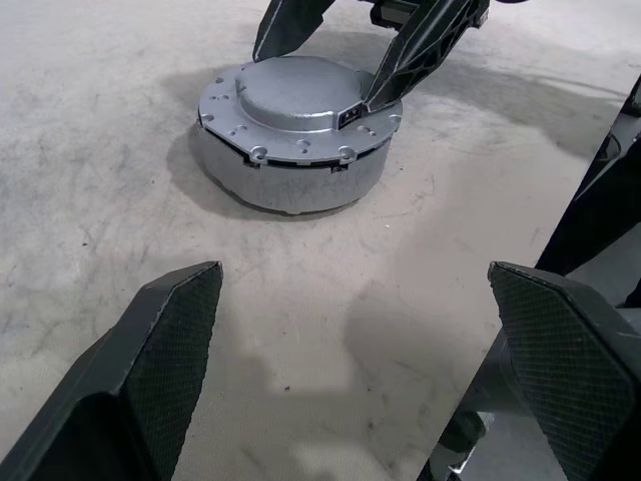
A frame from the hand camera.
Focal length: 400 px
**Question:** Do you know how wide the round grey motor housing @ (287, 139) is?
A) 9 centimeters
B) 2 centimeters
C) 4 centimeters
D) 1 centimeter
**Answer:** A

